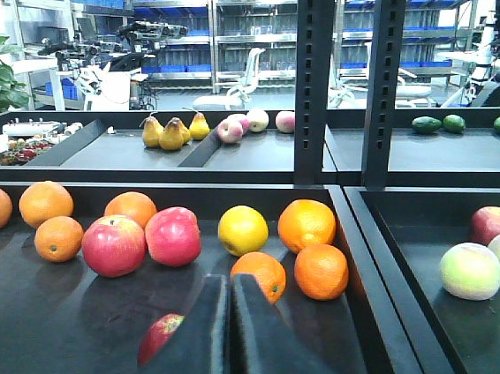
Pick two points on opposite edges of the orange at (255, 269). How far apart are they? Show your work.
Real size ≈ 7.1 cm
Endpoints: (239, 259), (284, 288)
Size in pixels = √((284 − 239)² + (288 − 259)²) = 54 px
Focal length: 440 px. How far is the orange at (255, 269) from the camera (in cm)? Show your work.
Depth = focal length × real size ÷ size in pixels = 440 × 7.1 ÷ 54 = 57.9 cm
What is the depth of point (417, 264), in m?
0.689
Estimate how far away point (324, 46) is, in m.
0.757
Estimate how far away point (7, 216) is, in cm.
85.1
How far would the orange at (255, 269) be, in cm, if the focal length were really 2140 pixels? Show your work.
Depth = focal length × real size ÷ size in pixels = 2140 × 7.1 ÷ 54 = 281.4 cm
